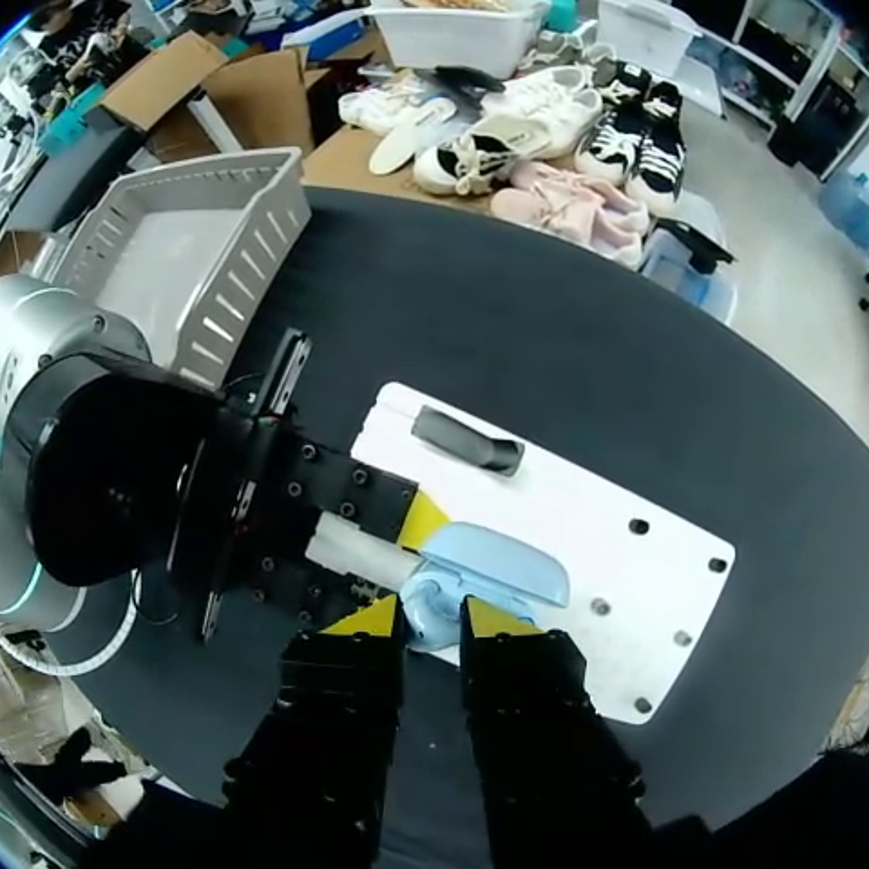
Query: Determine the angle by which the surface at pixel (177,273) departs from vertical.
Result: approx. 90°
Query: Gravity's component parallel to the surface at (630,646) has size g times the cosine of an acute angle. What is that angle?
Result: approx. 90°
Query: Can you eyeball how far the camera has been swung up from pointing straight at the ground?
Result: approx. 11°
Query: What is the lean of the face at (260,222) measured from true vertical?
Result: approx. 12°
